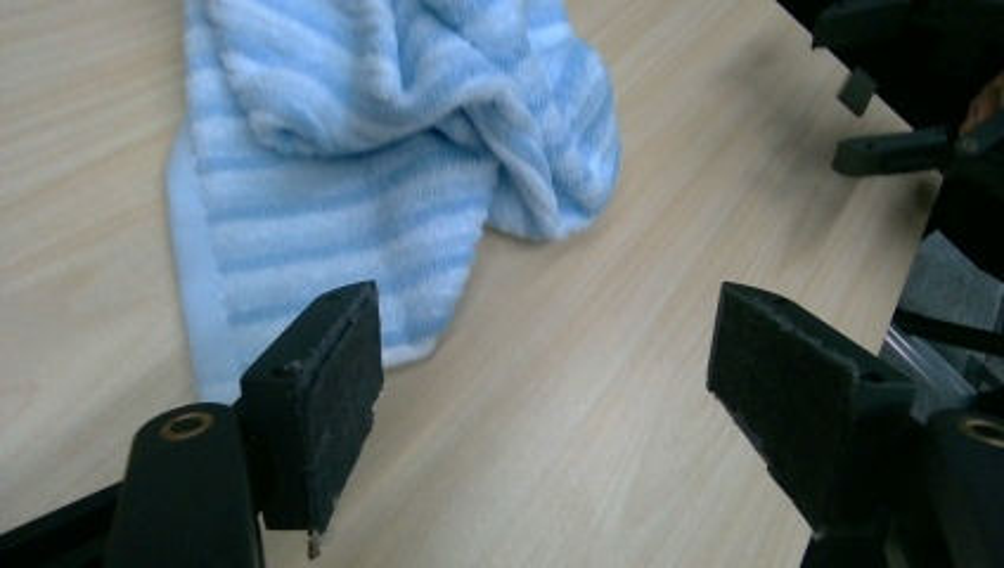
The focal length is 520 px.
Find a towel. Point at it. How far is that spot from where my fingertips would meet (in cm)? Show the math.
Where the fingertips would meet: at (545, 318), depth ≈ 11.4 cm
Towel: at (398, 124), depth ≈ 15.3 cm
Forward = object depth - fingertip depth = 15.3 - 11.4 = 3.9 cm
Right of the fingertips ≈ -4.0 cm
Down from the fingertips ≈ -5.5 cm
Distance = sqrt(forward^2 + right^2 + down^2) = sqrt(3.9^2 + (-4.0)^2 + (-5.5)^2) = 7.8 cm
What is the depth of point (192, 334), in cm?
16.2
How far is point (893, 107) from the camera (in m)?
0.388
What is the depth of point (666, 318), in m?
0.229
